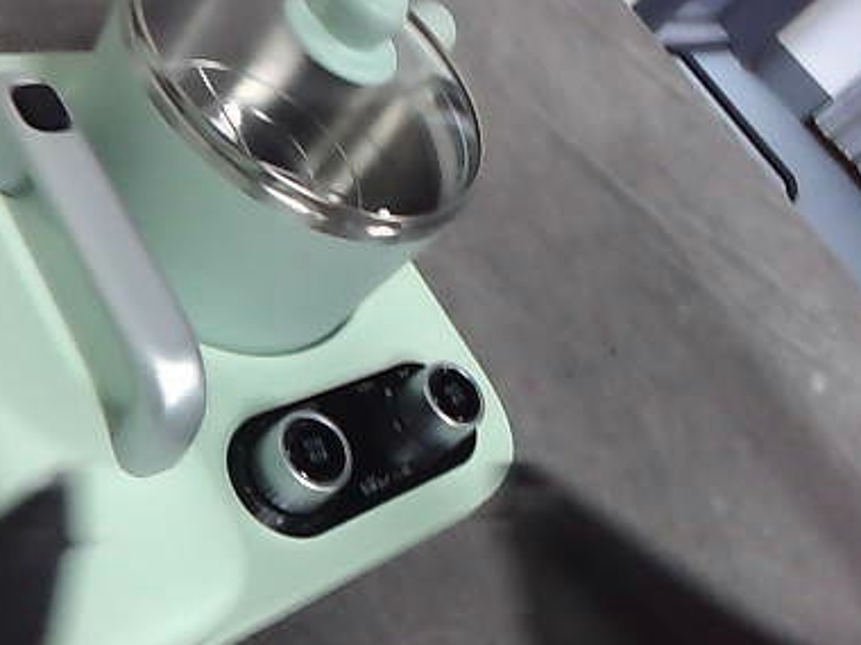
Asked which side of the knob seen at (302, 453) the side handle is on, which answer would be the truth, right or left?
Left.
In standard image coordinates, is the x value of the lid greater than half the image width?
No.
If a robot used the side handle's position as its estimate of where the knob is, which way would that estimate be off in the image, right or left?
Left.
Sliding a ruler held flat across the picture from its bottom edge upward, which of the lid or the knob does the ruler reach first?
The knob.
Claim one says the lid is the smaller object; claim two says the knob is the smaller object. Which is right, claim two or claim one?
Claim two.
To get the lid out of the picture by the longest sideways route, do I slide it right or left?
Right.
